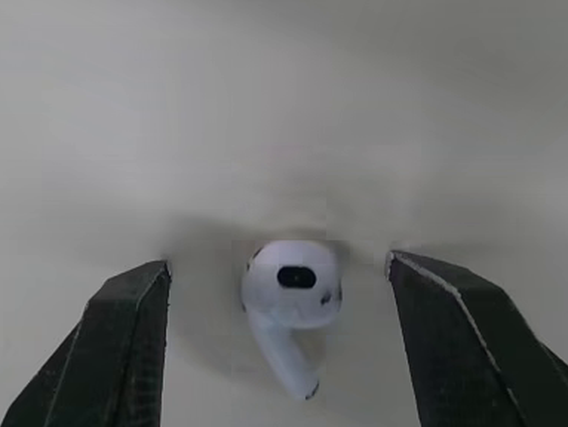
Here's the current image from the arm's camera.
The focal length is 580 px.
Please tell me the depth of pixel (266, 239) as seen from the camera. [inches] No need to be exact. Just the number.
4
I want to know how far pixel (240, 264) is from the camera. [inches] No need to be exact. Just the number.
4
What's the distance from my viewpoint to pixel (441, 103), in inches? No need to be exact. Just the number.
4
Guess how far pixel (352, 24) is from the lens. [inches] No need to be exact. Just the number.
4
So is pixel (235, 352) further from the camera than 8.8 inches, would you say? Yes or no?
No
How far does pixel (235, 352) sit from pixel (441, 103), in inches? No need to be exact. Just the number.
2
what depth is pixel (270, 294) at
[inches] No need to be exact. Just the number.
4
